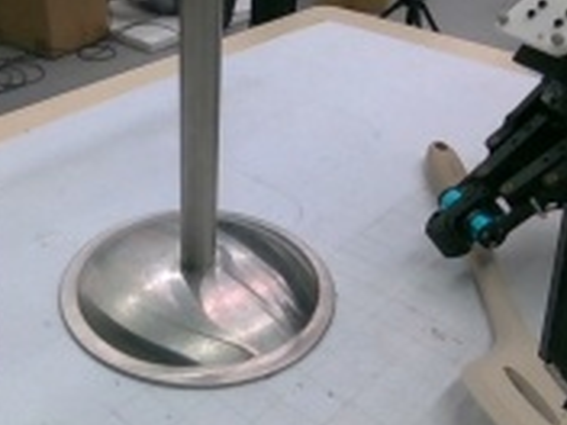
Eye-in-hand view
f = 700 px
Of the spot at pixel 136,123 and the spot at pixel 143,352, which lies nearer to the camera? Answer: spot at pixel 143,352
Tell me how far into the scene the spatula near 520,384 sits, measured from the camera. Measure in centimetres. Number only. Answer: 31.7
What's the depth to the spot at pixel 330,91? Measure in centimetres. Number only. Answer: 62.4
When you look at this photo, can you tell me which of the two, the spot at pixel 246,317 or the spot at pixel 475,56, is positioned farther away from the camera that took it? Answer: spot at pixel 475,56
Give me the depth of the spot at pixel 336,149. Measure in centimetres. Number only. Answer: 53.2
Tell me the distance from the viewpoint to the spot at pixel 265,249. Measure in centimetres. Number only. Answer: 41.0
